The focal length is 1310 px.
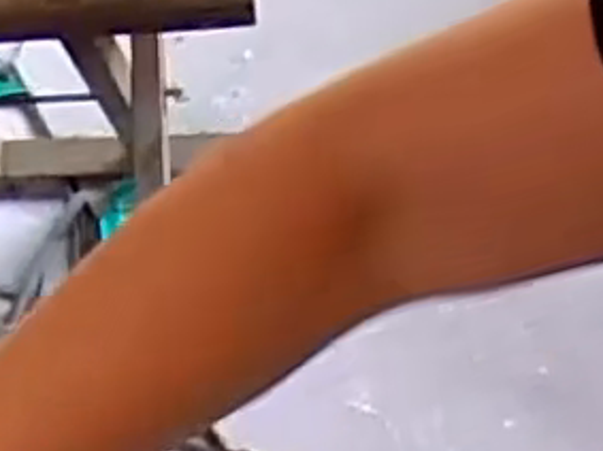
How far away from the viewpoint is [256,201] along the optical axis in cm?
38.9

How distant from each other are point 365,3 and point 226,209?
0.966m

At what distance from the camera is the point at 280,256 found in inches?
15.40

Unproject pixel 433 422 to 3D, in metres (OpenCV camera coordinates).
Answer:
(0.078, 0.118, 0.799)

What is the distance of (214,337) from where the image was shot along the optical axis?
15.61 inches

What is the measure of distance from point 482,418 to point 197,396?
0.427 m

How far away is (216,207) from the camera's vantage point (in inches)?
15.35

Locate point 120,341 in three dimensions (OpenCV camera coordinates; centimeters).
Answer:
(-5.4, 3.5, 39.2)

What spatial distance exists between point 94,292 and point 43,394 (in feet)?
0.116

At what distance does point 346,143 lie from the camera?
38.7 centimetres

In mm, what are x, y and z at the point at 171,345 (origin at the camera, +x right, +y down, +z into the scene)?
(-39, 36, 395)

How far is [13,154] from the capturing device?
3.275 feet

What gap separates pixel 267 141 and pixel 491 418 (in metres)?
0.454

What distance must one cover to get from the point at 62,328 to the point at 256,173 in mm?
76

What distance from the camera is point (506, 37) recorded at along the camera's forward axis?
0.362 m

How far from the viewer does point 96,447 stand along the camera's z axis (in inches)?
16.05

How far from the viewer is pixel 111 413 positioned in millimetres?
400

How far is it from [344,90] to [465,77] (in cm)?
3.9
